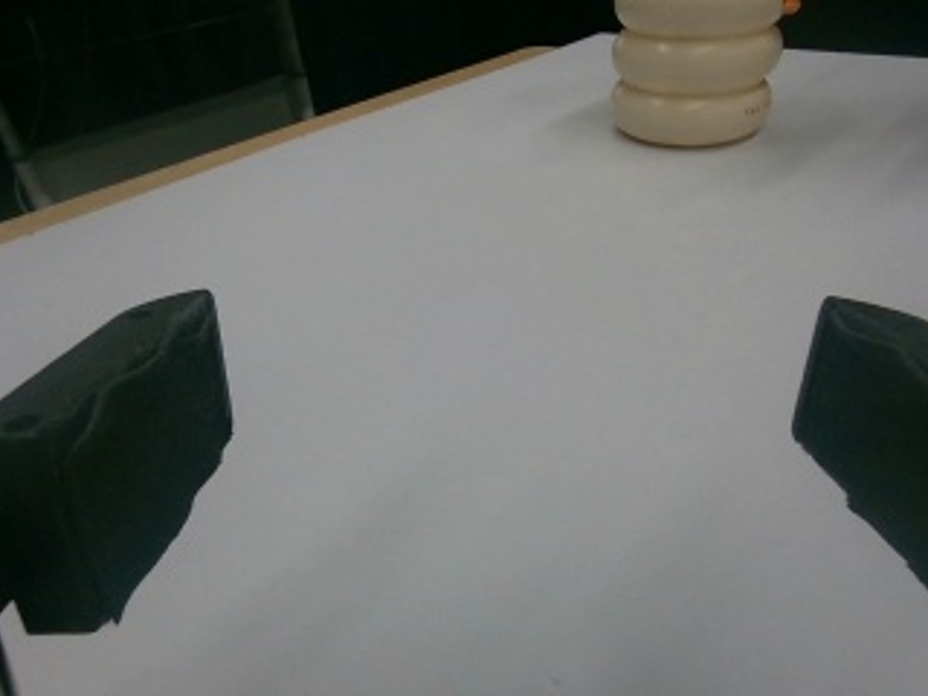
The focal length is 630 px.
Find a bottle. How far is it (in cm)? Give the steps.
Pixel: (700, 47)
Edges: (619, 73), (767, 73)
Size in pixels = 767 - 619 = 148 px
True size ≈ 8.9 cm
Distance = focal length · true size / size in pixels = 630 · 8.9 / 148 = 37.9 cm
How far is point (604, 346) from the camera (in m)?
0.249
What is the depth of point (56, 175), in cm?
152.2
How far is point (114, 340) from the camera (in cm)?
7.9
